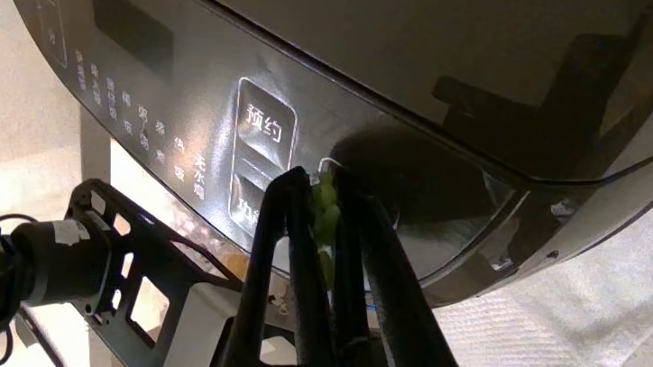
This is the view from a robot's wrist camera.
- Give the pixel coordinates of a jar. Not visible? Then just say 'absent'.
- absent
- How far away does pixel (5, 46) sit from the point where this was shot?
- Roughly 73 centimeters.
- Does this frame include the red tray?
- no
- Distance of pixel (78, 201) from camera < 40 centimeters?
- no
